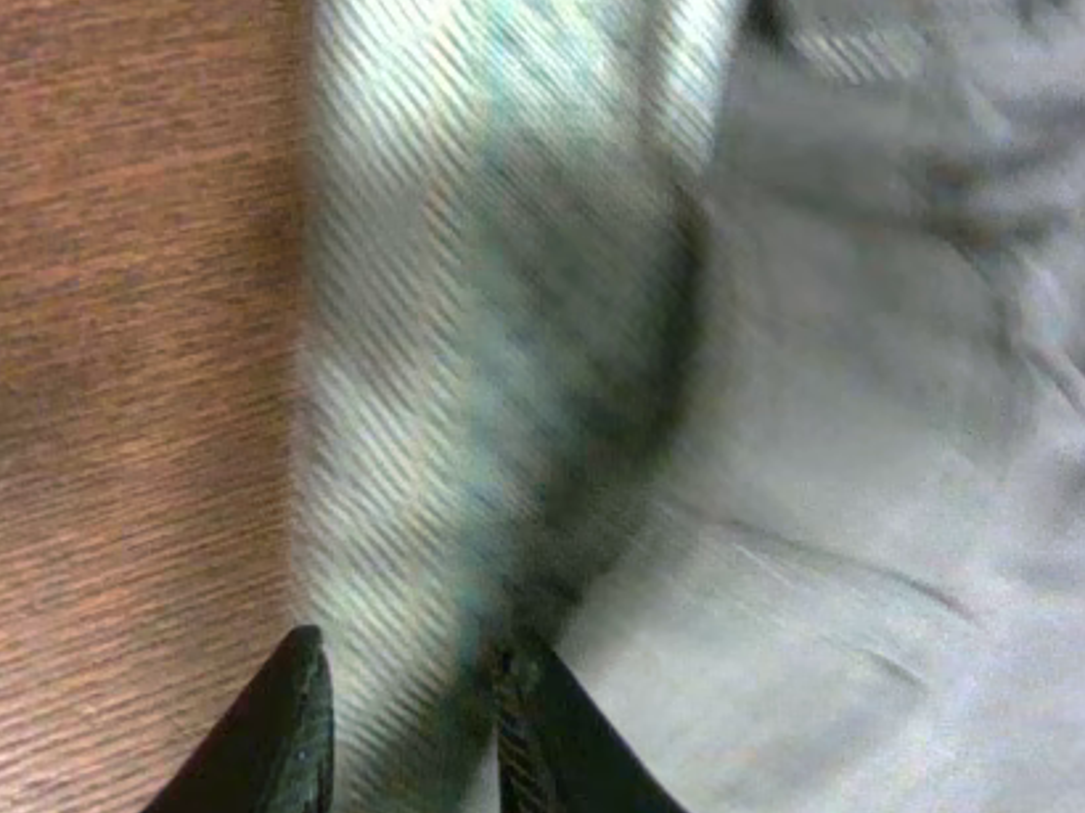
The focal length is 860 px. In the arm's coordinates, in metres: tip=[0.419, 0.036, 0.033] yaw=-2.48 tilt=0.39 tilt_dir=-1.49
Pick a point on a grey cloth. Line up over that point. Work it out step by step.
Grey cloth: pixel (784, 361)
Spot straight below the gripper: (358, 555)
Offset right in the image ~ 0.075 m
Offset up in the image ~ 0.029 m
Image right, in the arm's axes = (cos(yaw), sin(yaw)) = (cos(-2.48), sin(-2.48)) = (-0.789, -0.614)
Image up, in the arm's axes = (-sin(yaw), cos(yaw)) = (0.614, -0.789)
Move = offset right * image right + offset up * image up = 0.075 * (-0.789, -0.614) + 0.029 * (0.614, -0.789) = (-0.041, -0.069) m
Goal = tip + move = (0.419, 0.036) + (-0.041, -0.069) = (0.378, -0.033) m
Distance to move = sqrt((-0.041)**2 + (-0.069)**2) = 0.080 m
Lined up to begin with (within 0.02 m)? 0.080 >= 0.02, so no
